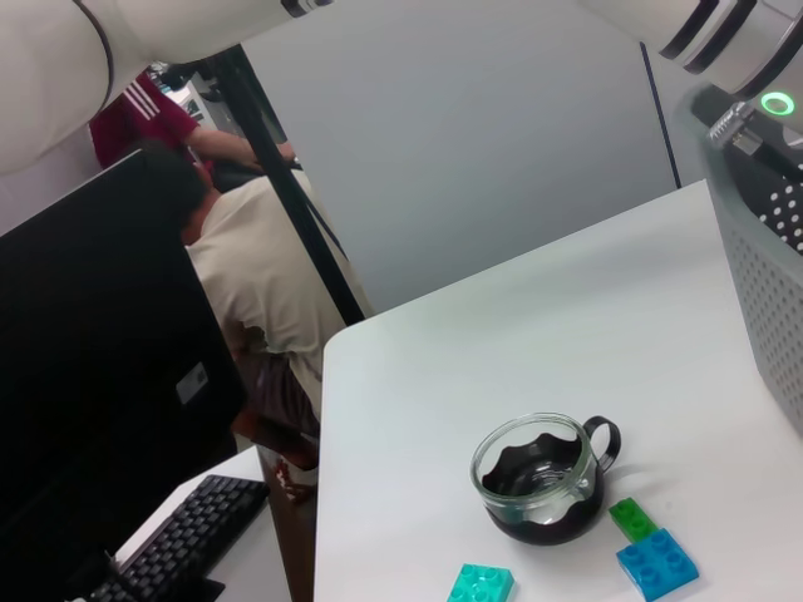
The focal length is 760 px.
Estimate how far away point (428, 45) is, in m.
0.797
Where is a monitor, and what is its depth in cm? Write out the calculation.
Position in the image: (102, 378)
Opposite edges: (122, 159), (122, 543)
Size in pixels = 543 − 159 = 384 px
Real size ≈ 41.1 cm
Distance from the camera = focal length × real size ÷ size in pixels = 760 × 41.1 ÷ 384 = 81.3 cm
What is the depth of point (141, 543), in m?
0.937
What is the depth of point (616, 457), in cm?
48.2
